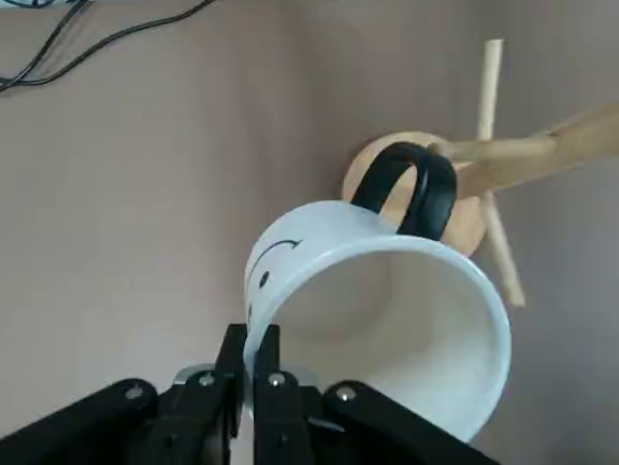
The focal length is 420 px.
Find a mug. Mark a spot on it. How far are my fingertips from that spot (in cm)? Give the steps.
Where the fingertips would meet: pixel (254, 348), depth: about 15.6 cm
Mug: pixel (376, 304), depth: about 20.0 cm
Ahead = object depth - fingertip depth = 20.0 - 15.6 = 4.4 cm
Right of the fingertips: about 5.6 cm
Down from the fingertips: about -0.7 cm
Distance = sqrt(ahead^2 + right^2 + down^2) = sqrt(4.4^2 + 5.6^2 + (-0.7)^2) = 7.2 cm
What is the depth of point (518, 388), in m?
0.414
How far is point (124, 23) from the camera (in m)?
0.439
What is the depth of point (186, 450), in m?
0.077
